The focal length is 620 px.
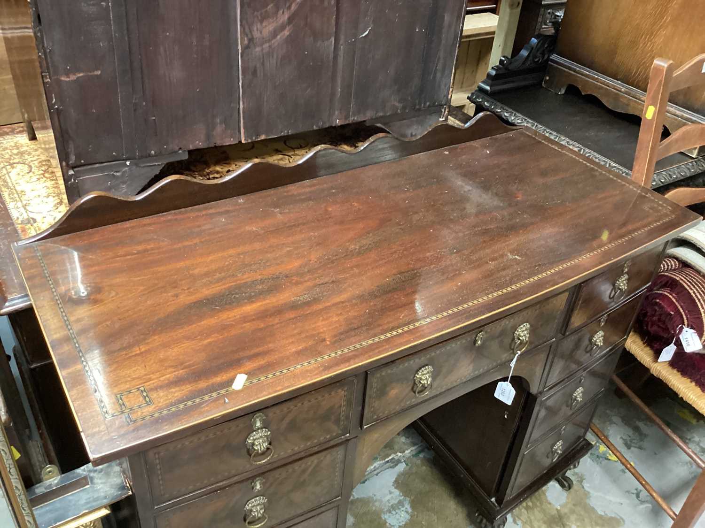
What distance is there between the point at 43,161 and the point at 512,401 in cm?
111

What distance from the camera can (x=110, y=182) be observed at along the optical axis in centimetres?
104

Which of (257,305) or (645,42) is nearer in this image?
(257,305)

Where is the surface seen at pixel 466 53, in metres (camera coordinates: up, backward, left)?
(0.72, -2.11, -0.39)

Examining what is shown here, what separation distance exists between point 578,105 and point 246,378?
5.45ft

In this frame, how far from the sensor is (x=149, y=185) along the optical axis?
1136mm

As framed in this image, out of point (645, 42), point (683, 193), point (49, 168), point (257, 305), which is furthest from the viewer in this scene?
point (645, 42)

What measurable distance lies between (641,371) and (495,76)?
3.47ft

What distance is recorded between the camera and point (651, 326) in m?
1.53

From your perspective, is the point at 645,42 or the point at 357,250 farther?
the point at 645,42

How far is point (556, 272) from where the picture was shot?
1.04m

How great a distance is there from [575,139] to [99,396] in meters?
1.53

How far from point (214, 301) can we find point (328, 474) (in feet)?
1.10

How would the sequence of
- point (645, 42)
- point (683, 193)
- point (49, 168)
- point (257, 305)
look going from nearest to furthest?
1. point (257, 305)
2. point (49, 168)
3. point (683, 193)
4. point (645, 42)

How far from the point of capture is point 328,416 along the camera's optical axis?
2.95 feet

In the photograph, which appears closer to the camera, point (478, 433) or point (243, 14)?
point (243, 14)

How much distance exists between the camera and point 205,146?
1.10 meters

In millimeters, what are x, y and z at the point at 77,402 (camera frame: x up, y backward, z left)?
(-167, -743, 330)

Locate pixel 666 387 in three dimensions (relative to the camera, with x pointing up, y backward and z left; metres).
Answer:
(-0.42, -2.08, -1.06)

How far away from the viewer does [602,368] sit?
4.74ft

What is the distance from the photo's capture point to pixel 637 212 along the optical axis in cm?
123

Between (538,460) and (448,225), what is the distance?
2.41ft

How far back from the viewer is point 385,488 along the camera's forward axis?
1.73 m
